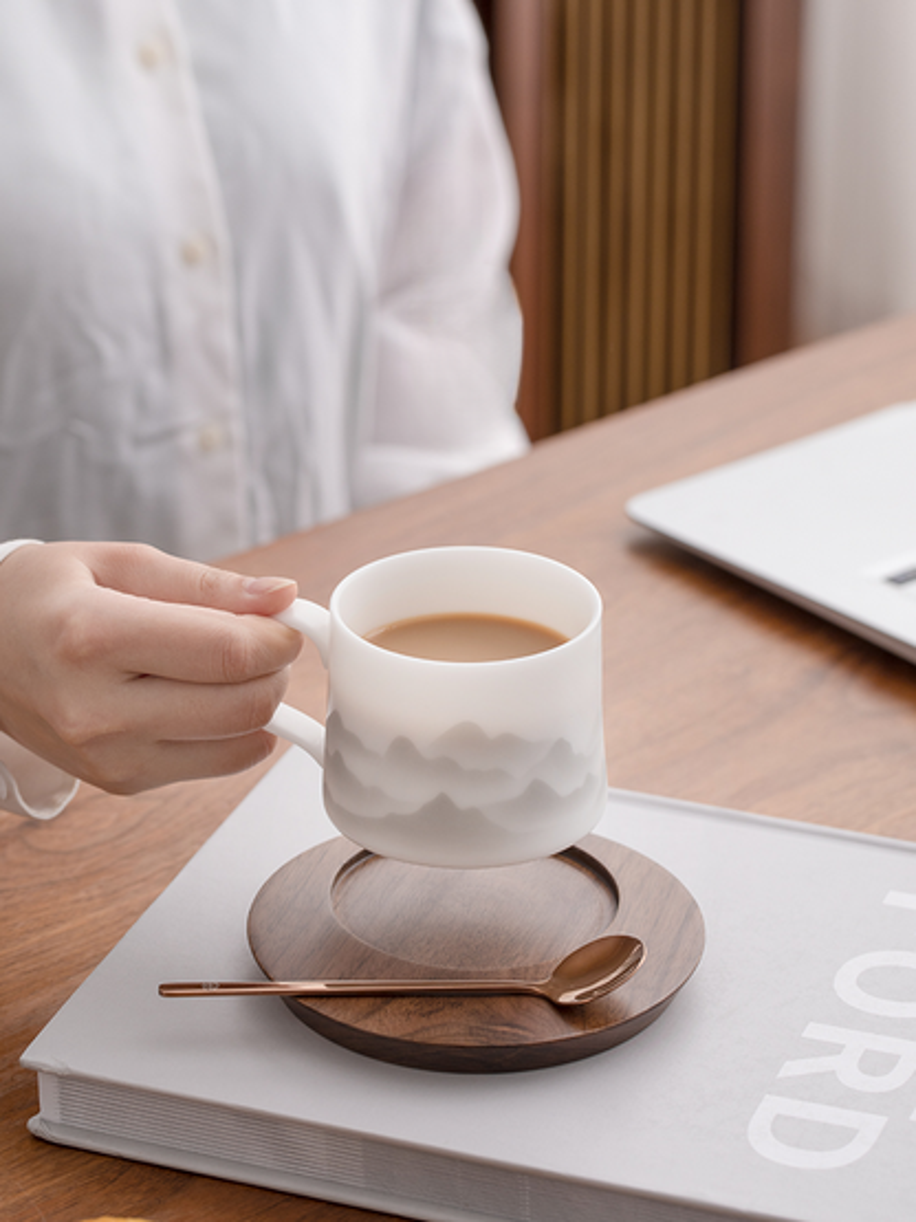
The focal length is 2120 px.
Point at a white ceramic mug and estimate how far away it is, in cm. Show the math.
Pixel: (456, 716)
Edges: (399, 558), (514, 862)
Size in the image = sqrt((514 - 399)**2 + (862 - 558)**2) = 325 px
Real size ~ 9.4 cm
Distance from the camera = focal length * real size / size in the image = 2120 * 9.4 / 325 = 61.3 cm
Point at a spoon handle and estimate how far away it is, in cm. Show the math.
Pixel: (344, 985)
Edges: (159, 989), (538, 985)
Size in the image = sqrt((538 - 159)**2 + (989 - 985)**2) = 379 px
Real size ~ 11.0 cm
Distance from the camera = focal length * real size / size in the image = 2120 * 11.0 / 379 = 61.5 cm
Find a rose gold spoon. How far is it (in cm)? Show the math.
Pixel: (555, 987)
Edges: (164, 996), (639, 965)
Size in the image = sqrt((639 - 164)**2 + (996 - 965)**2) = 476 px
Real size ~ 14.0 cm
Distance from the camera = focal length * real size / size in the image = 2120 * 14.0 / 476 = 62.4 cm
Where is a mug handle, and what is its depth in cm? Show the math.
Pixel: (285, 712)
Edges: (302, 749), (307, 602)
Size in the image = sqrt((307 - 302)**2 + (749 - 602)**2) = 147 px
Real size ~ 4.6 cm
Distance from the camera = focal length * real size / size in the image = 2120 * 4.6 / 147 = 66.3 cm
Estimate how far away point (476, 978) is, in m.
0.62
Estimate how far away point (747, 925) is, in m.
0.67
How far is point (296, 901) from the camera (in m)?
0.66
